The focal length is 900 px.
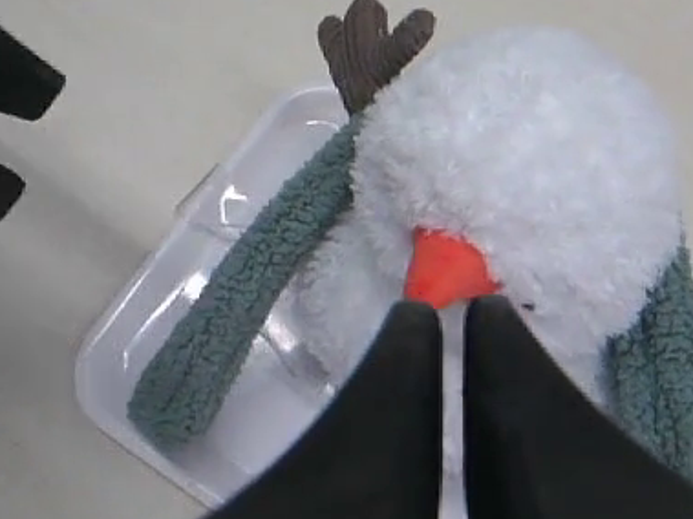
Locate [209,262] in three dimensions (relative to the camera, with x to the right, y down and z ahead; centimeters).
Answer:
(-6.7, 0.1, 45.0)

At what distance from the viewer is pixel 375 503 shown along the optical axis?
71 millimetres

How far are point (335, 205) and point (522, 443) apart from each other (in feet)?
0.85

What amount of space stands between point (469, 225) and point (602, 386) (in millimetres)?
95

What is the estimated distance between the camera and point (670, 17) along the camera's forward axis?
0.48 metres

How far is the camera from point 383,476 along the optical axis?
7.6cm

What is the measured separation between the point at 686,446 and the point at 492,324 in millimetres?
225

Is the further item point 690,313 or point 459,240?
point 690,313

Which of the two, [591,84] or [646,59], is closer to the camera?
[591,84]

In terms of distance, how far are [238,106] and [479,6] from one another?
14.5 centimetres

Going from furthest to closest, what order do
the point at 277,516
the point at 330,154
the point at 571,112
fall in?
1. the point at 330,154
2. the point at 571,112
3. the point at 277,516

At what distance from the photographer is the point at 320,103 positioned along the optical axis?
471 mm

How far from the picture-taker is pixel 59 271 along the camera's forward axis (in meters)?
0.46

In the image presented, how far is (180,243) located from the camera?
1.490ft

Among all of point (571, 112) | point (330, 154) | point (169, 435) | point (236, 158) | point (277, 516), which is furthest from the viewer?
point (236, 158)

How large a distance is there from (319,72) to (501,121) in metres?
0.24

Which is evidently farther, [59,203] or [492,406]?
[59,203]

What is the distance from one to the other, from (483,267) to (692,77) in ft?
0.89

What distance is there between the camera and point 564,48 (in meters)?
0.27

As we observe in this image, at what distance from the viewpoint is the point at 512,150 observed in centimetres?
25.1

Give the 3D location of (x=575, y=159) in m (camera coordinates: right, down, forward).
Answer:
(0.065, -0.028, 0.251)

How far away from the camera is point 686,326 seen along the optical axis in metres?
0.29

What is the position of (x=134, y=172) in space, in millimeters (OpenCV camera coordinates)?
(-108, -45, 469)
